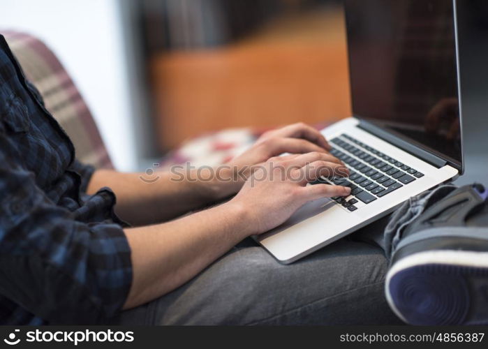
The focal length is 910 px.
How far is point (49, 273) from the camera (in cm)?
123.5
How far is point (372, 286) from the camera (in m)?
1.35
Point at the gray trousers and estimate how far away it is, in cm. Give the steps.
Location: (294, 283)
Edges: (109, 322), (453, 188)
Span in the image = sqrt((453 - 109)**2 + (322 - 188)**2) = 369 px
Physical span ~ 54.1 cm
Distance from the camera = focal length * physical span / span in the image = 910 * 54.1 / 369 = 133.4 cm
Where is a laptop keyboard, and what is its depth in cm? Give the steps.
Location: (368, 173)
Edges: (330, 152), (410, 183)
Span in the image = sqrt((410 - 330)**2 + (183 - 152)**2) = 86 px
Physical span ~ 13.7 cm
Distance from the camera = focal length * physical span / span in the image = 910 * 13.7 / 86 = 145.0 cm
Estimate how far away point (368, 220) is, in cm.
136.5
